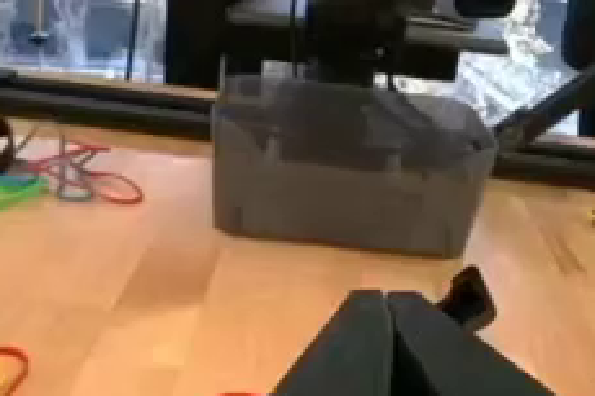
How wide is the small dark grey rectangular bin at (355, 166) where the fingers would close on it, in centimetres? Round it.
11
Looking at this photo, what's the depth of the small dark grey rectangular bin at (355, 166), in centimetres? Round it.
55
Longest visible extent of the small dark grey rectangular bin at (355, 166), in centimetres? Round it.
18
